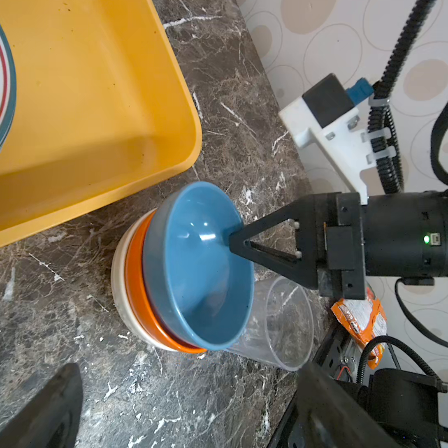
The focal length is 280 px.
Prompt: Seen from the wrist camera, is moving the yellow-orange plastic bin at (107, 131) toward the blue bowl at (197, 279) a move to the right or to the left?
Response: right

Prompt: Look at the orange bowl at (134, 272). Is the yellow-orange plastic bin at (107, 131) closer to the camera than that, or farther?
Response: farther

Prompt: Would you say the orange bowl at (134, 272) is to the left of my fingertips? True or false?
Response: true

Prompt: If the goal is to widen the gap to the yellow-orange plastic bin at (107, 131), should the gripper travel up or down in the image?
Response: down

